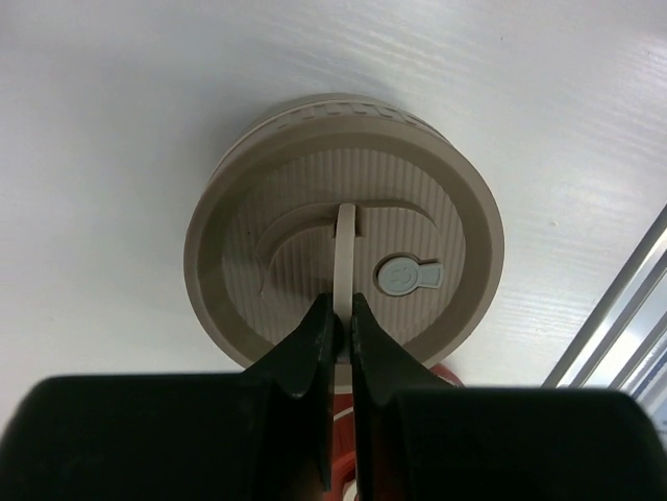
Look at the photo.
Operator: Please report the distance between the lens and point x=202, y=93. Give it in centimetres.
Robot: I'd estimate 16.8 centimetres.
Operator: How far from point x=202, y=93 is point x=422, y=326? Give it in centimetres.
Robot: About 13.1 centimetres.
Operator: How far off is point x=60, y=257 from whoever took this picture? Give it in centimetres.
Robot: Somewhere near 19.5 centimetres.
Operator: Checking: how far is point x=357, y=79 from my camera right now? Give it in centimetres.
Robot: 17.2 centimetres from the camera.
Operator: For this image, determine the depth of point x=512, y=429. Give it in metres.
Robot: About 0.031 metres.
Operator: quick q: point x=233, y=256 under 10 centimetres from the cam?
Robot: No
